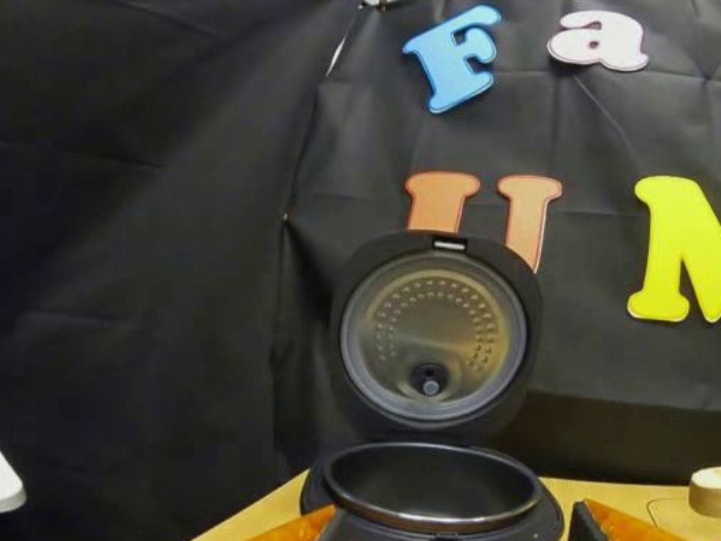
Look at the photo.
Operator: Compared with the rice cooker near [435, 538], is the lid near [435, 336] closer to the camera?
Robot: No.
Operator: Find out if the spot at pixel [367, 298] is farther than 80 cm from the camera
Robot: No.
